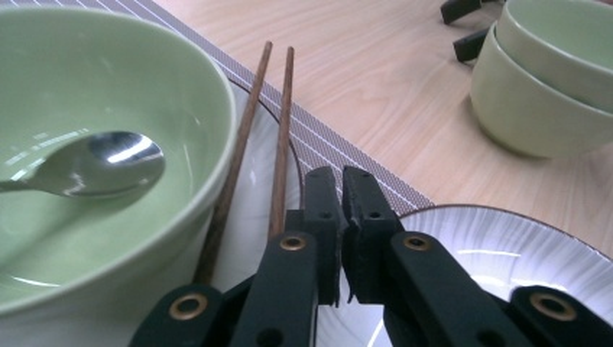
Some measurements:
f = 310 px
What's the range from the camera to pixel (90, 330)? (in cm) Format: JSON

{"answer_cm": 12.0}

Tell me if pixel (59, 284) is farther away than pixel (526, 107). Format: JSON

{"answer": false}

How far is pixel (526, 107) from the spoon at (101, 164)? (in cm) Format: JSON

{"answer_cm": 24.6}

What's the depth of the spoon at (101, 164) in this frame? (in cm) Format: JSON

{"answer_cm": 13.9}

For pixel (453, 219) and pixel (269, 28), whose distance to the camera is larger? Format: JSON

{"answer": "pixel (269, 28)"}

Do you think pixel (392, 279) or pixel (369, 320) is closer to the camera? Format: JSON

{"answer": "pixel (392, 279)"}

